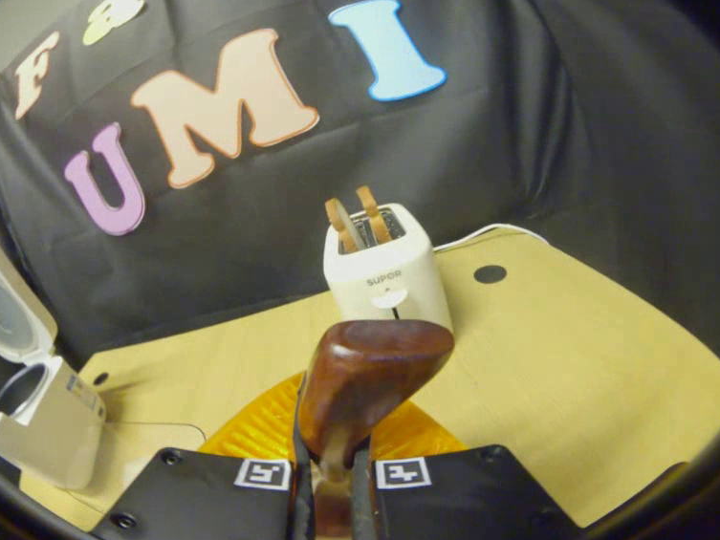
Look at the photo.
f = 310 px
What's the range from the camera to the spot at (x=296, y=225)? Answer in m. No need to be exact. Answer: 0.65 metres or so.
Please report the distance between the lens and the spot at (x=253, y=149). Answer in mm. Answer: 571 millimetres or so.
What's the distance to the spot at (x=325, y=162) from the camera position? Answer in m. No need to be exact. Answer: Roughly 0.60 metres from the viewpoint.
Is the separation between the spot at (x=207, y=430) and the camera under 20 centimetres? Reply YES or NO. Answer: NO.
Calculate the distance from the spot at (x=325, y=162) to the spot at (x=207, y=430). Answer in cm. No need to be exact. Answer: Around 59 centimetres.
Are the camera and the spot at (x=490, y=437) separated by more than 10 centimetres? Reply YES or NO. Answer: YES.
